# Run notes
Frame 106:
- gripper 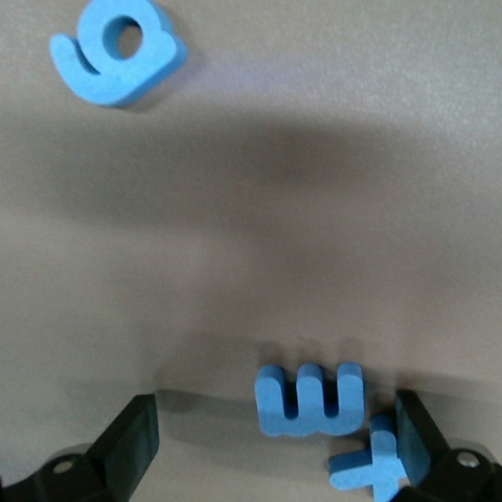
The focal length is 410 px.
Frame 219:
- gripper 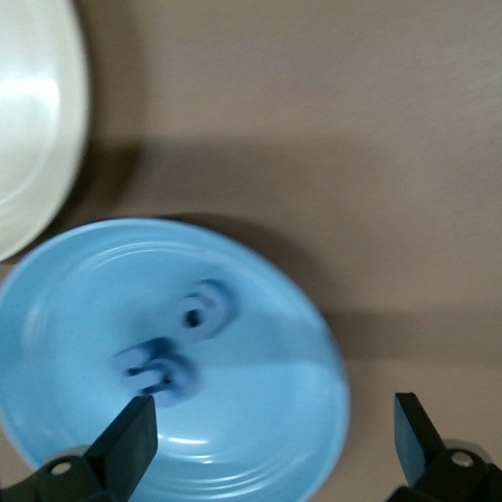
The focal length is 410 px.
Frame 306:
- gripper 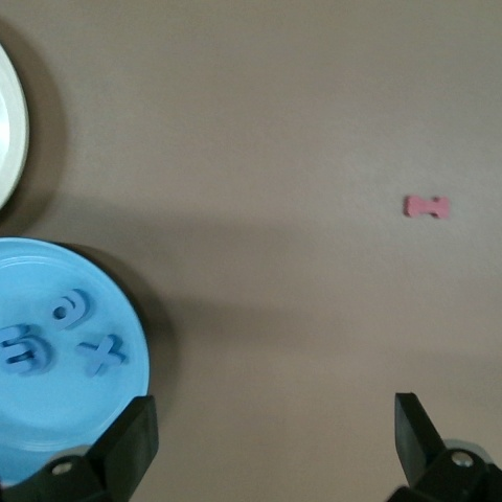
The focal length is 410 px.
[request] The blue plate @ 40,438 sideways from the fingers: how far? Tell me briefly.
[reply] For the blue plate @ 40,438: 19.6 centimetres to the left.
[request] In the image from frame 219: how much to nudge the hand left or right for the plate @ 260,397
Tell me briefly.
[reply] Approximately 1.3 centimetres to the left.
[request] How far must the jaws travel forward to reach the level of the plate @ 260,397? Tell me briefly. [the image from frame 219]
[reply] 6.3 centimetres in the pointing direction.
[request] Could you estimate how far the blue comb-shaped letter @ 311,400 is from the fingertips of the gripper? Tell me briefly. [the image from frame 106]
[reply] Close to 3.6 centimetres.
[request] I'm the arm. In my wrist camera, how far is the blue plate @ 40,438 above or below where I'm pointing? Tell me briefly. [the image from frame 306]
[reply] Shift 10.4 centimetres down to line up.
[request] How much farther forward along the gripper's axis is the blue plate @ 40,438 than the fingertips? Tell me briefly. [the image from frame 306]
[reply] That'd be 14.3 centimetres.
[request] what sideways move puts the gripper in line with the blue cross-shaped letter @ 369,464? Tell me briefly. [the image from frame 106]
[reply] Best guess: 3.4 centimetres to the right.
